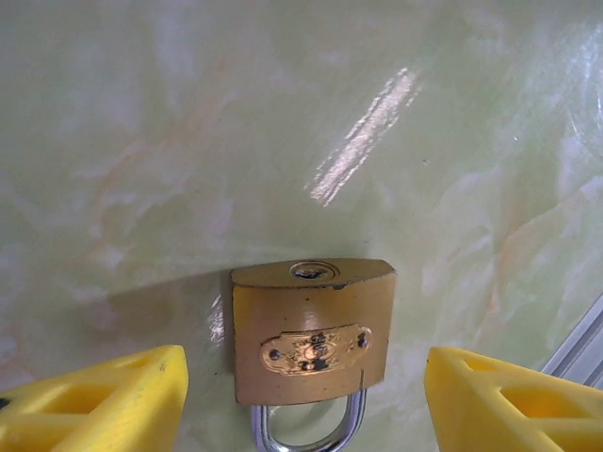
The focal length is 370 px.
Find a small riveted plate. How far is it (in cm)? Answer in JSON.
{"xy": [318, 350], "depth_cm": 10.2}
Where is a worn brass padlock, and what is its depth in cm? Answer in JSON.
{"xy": [313, 319], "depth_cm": 9.9}
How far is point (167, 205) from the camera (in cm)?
9.6
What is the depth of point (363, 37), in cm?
10.0
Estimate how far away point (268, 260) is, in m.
0.11
